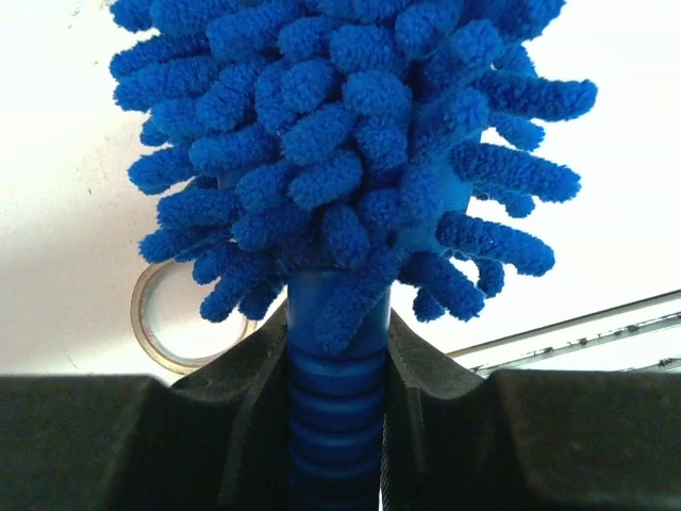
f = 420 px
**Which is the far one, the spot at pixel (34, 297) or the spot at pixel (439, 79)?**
spot at pixel (34, 297)

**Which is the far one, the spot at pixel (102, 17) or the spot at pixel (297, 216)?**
spot at pixel (102, 17)

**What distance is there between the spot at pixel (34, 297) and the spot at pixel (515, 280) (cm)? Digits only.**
35.4

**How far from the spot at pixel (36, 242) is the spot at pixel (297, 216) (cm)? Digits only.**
31.5

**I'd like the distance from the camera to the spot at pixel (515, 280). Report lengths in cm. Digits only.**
29.4

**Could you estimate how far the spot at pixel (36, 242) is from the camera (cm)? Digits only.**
30.8

